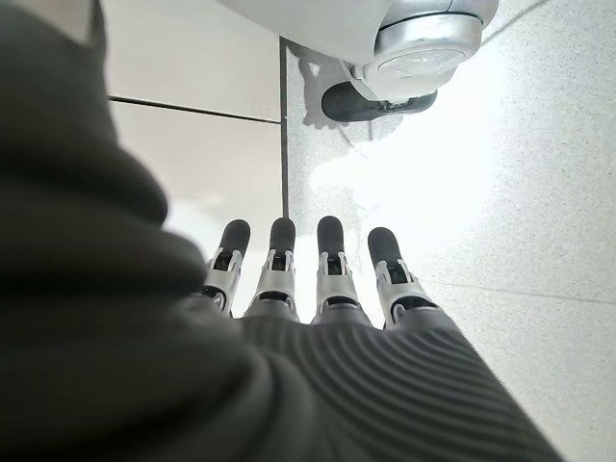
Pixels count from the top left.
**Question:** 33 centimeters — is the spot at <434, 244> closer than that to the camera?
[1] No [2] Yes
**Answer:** [1] No

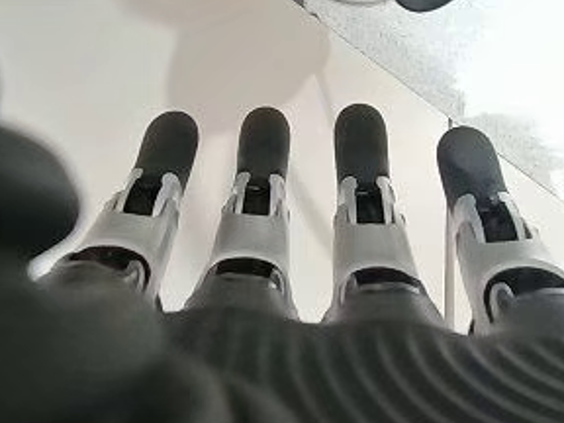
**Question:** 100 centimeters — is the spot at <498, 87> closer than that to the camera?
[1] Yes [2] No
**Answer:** [1] Yes

